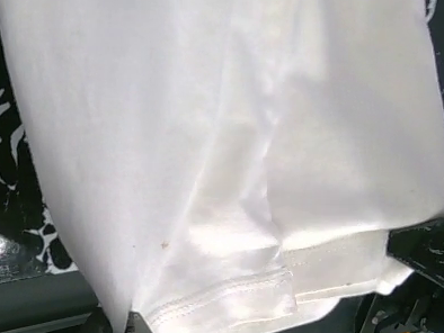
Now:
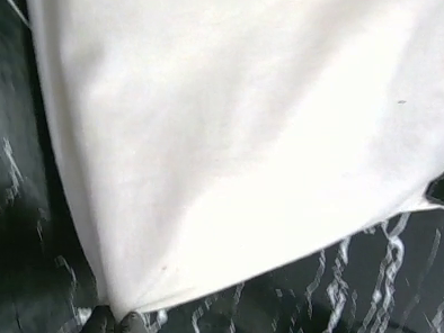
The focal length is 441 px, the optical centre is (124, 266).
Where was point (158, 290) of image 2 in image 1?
moved
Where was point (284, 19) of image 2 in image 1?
out of view
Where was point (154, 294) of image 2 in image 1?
moved
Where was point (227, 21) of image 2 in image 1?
out of view
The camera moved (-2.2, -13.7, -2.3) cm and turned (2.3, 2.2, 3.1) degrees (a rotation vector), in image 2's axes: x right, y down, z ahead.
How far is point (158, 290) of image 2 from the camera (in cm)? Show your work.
Same point in image 1: it moved, so can't triangulate
Depth ≈ 14.6 cm
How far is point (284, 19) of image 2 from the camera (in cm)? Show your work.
Same point in image 1: out of view, so can't triangulate
Depth ≈ 14.1 cm
